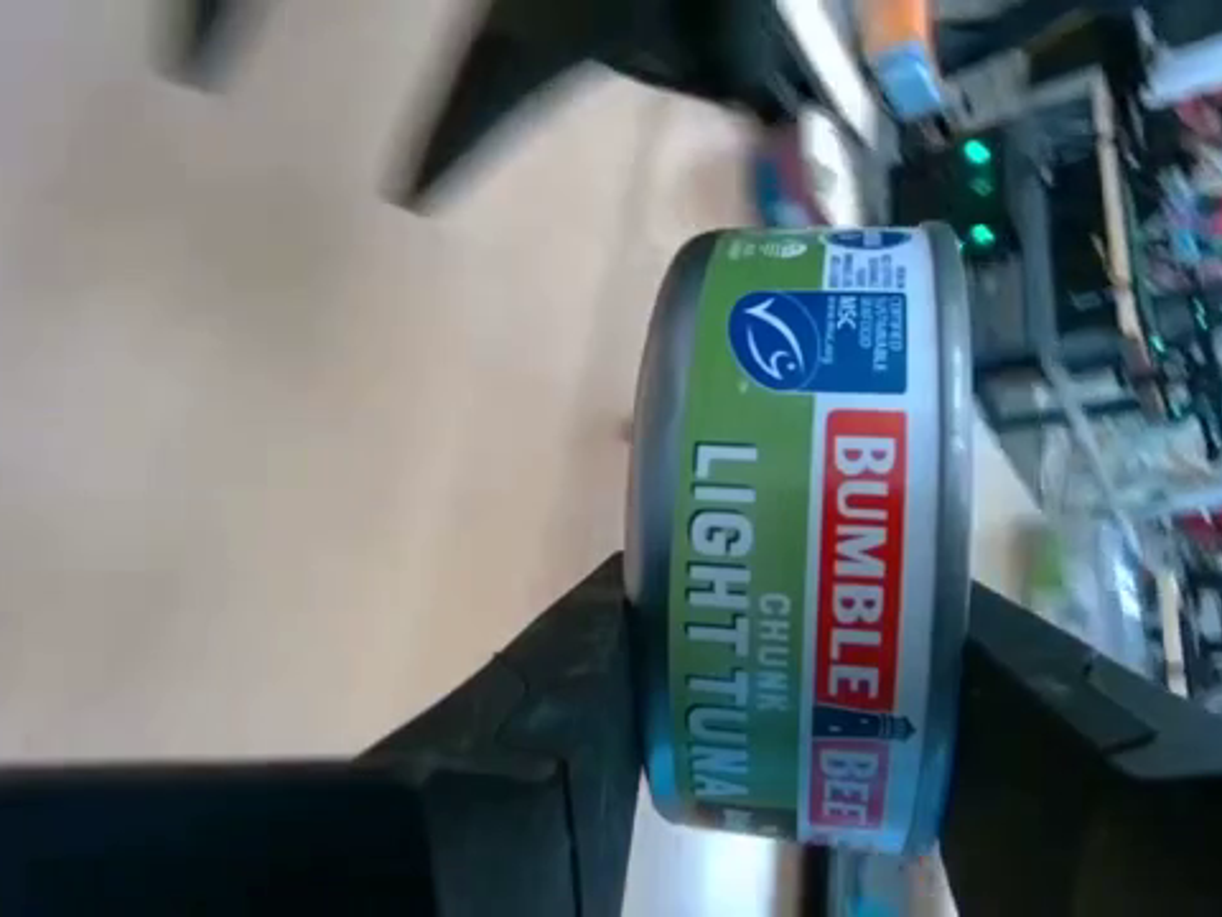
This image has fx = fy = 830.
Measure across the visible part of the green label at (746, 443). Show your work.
Physical size ≈ 6.5 cm
Edge pixels: (727, 824), (757, 236)
Size in pixels = sqrt((757 - 727)^2 + (824 - 236)^2) = 589 px
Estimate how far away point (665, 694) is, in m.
0.09
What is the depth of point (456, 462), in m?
0.29
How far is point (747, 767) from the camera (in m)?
0.09
